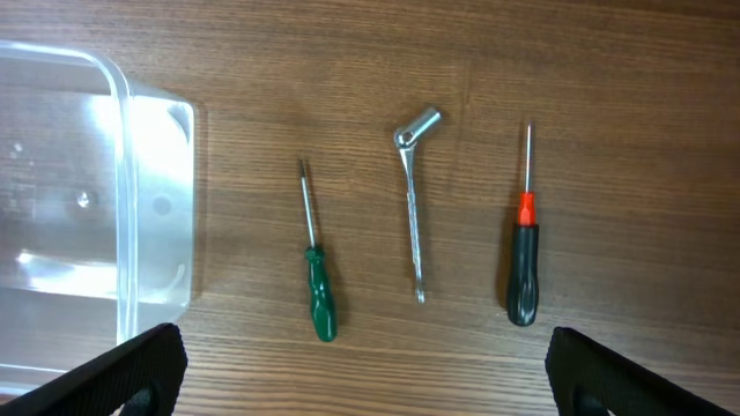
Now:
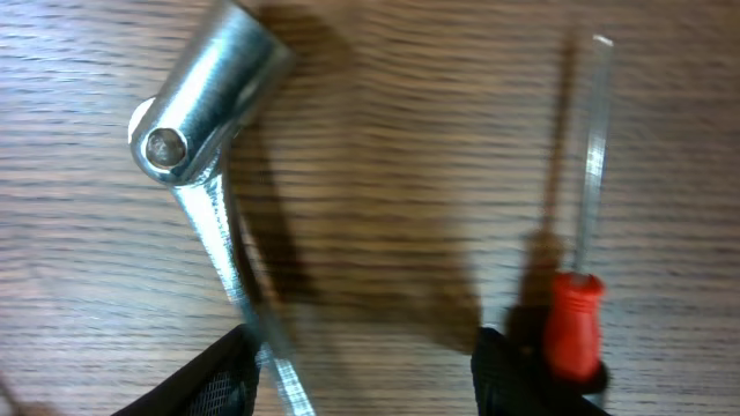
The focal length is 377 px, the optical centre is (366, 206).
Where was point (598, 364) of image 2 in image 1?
[534, 221]
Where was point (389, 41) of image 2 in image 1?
[471, 117]
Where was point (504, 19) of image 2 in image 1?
[503, 113]
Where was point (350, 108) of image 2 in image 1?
[458, 135]
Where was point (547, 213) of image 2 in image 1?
[517, 172]
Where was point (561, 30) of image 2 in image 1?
[520, 117]
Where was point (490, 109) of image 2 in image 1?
[499, 138]
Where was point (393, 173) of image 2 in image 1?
[469, 155]
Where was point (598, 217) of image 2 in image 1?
[534, 175]
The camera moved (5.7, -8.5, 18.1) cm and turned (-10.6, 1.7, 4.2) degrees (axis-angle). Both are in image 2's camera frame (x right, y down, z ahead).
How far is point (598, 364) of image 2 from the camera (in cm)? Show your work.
In image 1: (534, 221)
Lens distortion: small
Without the rotation = (534, 221) rotated by (10.6, -1.7, -4.2) degrees = (521, 139)
Parallax in y = 139 − 364 = -225 px
Pixels from centre = 139 − 206 = -67 px
Depth = (focal length × move down − pixels from centre × move ahead) / parallax = (377 × (-8.5) − (-67) × 18.1) / (-225) = (-3204.5 − (-1212.7)) / (-225) = -1991.8 / (-225) = 8.9 cm
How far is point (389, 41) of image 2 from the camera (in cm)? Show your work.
In image 1: (471, 117)
Lens distortion: small
Without the rotation = (471, 117) rotated by (10.6, -1.7, -4.2) degrees = (456, 32)
Parallax in x = 456 − 389 = 67 px
Pixels from centre = 456 − 366 = 90 px
Depth = (focal length × move right − pixels from centre × move ahead) / parallax = (377 × 5.7 − 90 × 18.1) / 67 = (2148.9 − 1629) / 67 = 519.9 / 67 = 7.8 cm
